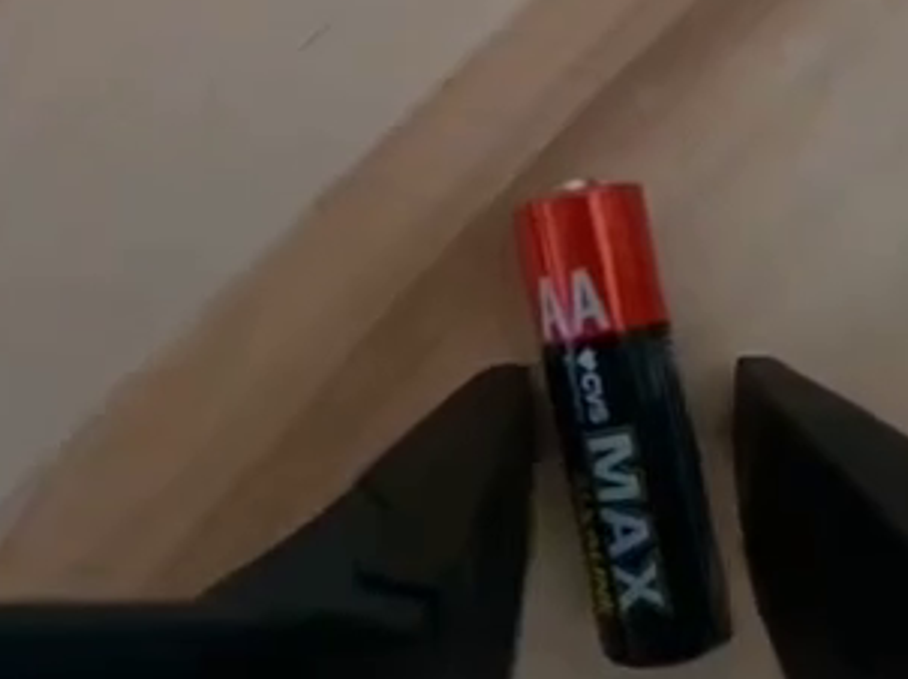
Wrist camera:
Q1. What is the longest dimension of the glossy red-and-black AA battery? Answer in meters. Answer in JSON.
A1. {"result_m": 0.049}

Q2. Tell me the width of the glossy red-and-black AA battery in the real world. Answer in meters. Answer in JSON.
A2. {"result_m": 0.013}

Q3. distance camera the glossy red-and-black AA battery
Answer in meters. Answer in JSON.
A3. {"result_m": 0.098}

